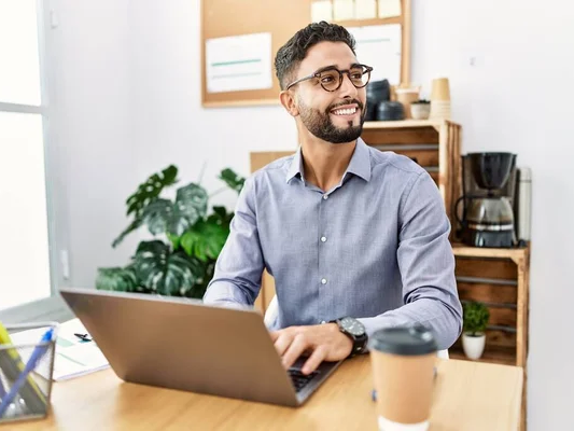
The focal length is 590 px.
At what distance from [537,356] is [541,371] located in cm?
7

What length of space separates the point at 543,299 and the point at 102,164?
220cm

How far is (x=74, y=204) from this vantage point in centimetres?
287

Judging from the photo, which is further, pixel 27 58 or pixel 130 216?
pixel 130 216

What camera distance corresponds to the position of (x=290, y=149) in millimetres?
2944

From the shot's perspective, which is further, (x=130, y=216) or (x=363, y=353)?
(x=130, y=216)

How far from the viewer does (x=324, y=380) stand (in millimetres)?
974

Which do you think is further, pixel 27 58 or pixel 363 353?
pixel 27 58

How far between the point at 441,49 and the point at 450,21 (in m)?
0.12

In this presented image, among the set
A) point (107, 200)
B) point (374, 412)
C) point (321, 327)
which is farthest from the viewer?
point (107, 200)

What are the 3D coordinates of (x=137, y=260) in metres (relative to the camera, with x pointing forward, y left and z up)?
(2.70, 0.69, -0.21)

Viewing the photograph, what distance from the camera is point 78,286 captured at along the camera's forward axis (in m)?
2.93

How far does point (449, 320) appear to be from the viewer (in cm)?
125

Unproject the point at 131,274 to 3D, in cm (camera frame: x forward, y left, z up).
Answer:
(270, 71, -27)

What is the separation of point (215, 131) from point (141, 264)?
842 millimetres

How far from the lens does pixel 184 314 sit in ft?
2.70

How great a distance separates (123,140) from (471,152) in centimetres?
181

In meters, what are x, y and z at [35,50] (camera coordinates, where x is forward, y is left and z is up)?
(2.74, 1.18, 0.77)

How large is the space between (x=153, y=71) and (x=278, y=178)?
1837 mm

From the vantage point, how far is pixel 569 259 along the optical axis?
96.7 inches

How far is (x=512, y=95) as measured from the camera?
2498mm

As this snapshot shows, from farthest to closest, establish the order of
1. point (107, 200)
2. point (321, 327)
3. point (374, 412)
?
point (107, 200), point (321, 327), point (374, 412)

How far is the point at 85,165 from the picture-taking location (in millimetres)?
2931
